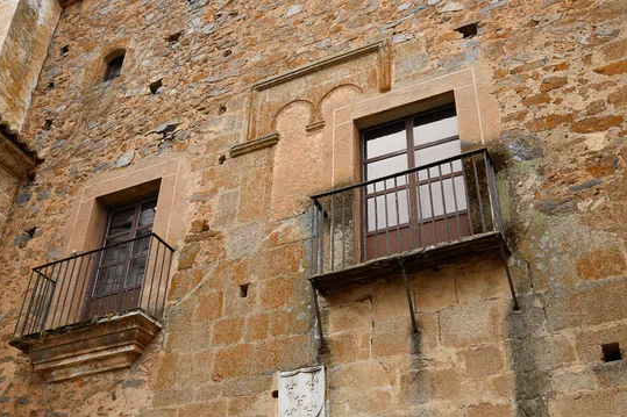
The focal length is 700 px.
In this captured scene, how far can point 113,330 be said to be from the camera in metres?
6.29

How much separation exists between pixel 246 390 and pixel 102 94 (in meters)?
5.21

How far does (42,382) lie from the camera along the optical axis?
670cm

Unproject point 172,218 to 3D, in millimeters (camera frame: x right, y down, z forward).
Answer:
(-1425, 106, 7148)

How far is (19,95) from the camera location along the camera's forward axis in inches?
386

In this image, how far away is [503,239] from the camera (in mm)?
4975

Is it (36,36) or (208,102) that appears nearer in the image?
(208,102)

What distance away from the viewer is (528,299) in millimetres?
4900

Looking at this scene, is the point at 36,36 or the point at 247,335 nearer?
the point at 247,335

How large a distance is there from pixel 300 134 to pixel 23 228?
143 inches

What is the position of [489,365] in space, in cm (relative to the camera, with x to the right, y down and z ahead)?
(119, 106, 474)

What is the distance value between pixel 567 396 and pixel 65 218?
19.0ft

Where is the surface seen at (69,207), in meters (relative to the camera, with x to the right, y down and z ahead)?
(-2.79, -0.01, 8.09)

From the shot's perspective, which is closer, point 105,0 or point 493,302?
point 493,302

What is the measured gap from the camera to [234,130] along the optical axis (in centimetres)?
748

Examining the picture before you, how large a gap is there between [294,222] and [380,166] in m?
0.95

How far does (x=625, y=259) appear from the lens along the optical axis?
4739mm

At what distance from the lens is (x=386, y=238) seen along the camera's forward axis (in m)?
5.64

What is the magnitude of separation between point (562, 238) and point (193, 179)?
3.85 m

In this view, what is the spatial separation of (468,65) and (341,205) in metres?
1.77

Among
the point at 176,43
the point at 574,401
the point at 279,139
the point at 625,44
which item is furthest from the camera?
the point at 176,43

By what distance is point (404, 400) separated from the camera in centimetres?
490

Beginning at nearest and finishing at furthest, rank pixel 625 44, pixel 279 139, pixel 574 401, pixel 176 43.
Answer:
pixel 574 401 → pixel 625 44 → pixel 279 139 → pixel 176 43
